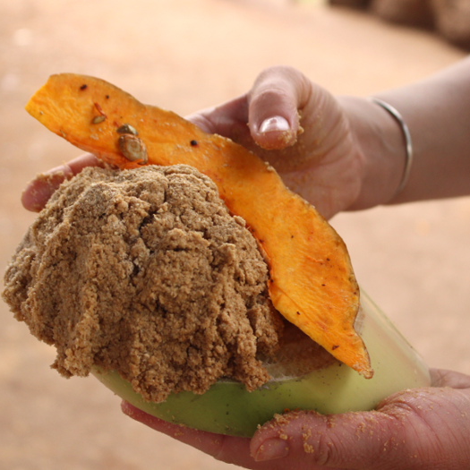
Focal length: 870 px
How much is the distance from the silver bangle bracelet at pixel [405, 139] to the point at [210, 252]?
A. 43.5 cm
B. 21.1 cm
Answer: B. 21.1 cm
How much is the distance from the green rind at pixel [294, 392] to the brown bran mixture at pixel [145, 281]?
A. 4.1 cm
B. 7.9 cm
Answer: B. 7.9 cm
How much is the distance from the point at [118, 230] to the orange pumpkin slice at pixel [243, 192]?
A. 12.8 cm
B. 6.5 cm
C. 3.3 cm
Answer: B. 6.5 cm
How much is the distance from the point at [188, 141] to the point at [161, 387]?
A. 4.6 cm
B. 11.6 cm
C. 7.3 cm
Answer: B. 11.6 cm
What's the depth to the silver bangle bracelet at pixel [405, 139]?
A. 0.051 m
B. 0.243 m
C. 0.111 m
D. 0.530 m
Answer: D. 0.530 m
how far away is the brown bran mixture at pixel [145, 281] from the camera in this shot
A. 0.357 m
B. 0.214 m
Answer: A. 0.357 m
